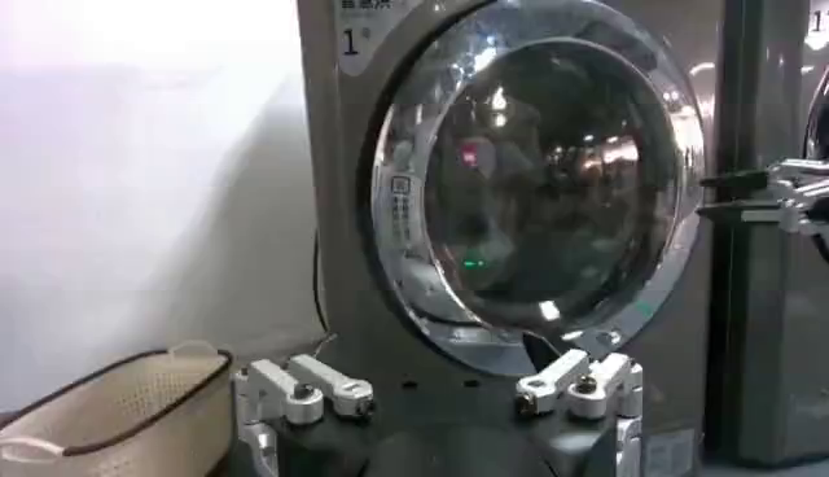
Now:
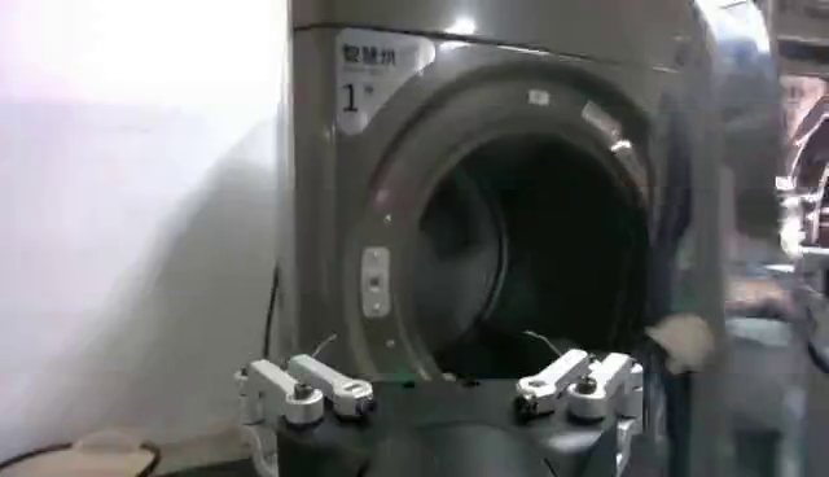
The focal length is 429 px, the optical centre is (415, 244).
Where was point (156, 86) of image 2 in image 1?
[199, 41]
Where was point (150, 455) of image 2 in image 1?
[224, 358]
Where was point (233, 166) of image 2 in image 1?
[277, 111]
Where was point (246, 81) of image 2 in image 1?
[279, 27]
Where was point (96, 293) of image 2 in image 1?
[172, 231]
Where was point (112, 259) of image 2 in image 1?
[181, 202]
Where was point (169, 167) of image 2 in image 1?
[218, 117]
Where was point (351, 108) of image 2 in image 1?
[351, 51]
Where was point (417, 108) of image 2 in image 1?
[412, 46]
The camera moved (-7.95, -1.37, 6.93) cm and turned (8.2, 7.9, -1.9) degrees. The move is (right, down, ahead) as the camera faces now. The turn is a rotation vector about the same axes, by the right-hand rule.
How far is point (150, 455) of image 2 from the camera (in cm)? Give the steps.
Match in image 1: (224, 358)
Lens distortion: small
Without the rotation = (224, 358) rotated by (-8.2, -7.9, 1.9) degrees = (130, 431)
Shift in y = 431 − 455 = -24 px
Pixels from centre = 431 − 244 = 187 px
Depth = (focal length × move down − pixels from centre × move ahead) ÷ shift = (429 × (-1.37) − 187 × 6.93) ÷ (-24) = (-587.73 − 1295.91) ÷ (-24) = -1883.64 ÷ (-24) = 78.5 cm
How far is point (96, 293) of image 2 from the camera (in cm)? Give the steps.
Match in image 1: (172, 231)
Lens distortion: small
Without the rotation = (172, 231) rotated by (-8.2, -7.9, 1.9) degrees = (85, 284)
Shift in x = 85 − 96 = -11 px
Pixels from centre = 85 − 415 = -330 px
Depth = (focal length × move right − pixels from centre × move ahead) ÷ shift = (429 × (-7.95) − (-330) × 6.93) ÷ (-11) = (-3410.55 − (-2286.9)) ÷ (-11) = -1123.65 ÷ (-11) = 102.2 cm
